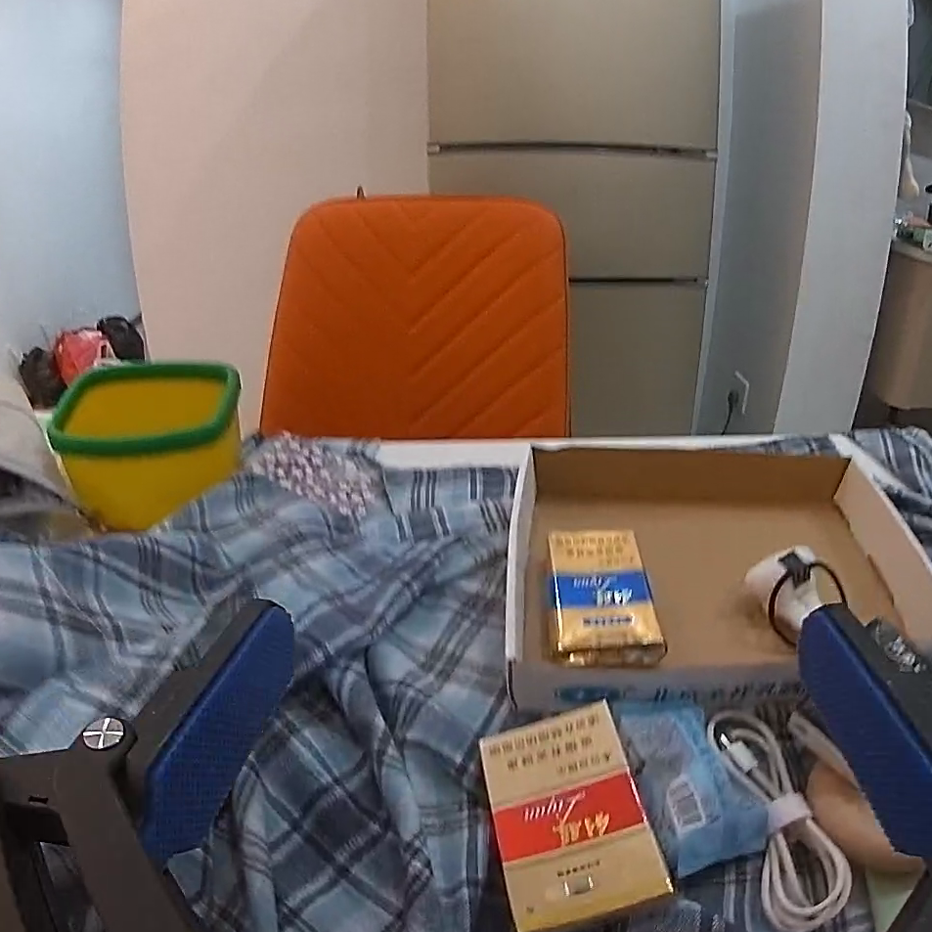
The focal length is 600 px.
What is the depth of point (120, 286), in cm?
263.8
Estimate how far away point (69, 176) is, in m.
2.134
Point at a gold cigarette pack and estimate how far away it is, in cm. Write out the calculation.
Position in the image: (601, 598)
Endpoints: (550, 599), (651, 597)
Size in the image = sqrt((651 - 550)**2 + (599 - 597)**2) = 101 px
True size ~ 5.3 cm
Distance from the camera = focal length * true size / size in the image = 600 * 5.3 / 101 = 31.5 cm
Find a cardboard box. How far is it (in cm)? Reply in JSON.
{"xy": [704, 513], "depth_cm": 39.5}
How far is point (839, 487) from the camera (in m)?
0.402
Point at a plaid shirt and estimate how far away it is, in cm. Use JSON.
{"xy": [346, 880], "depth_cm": 17.5}
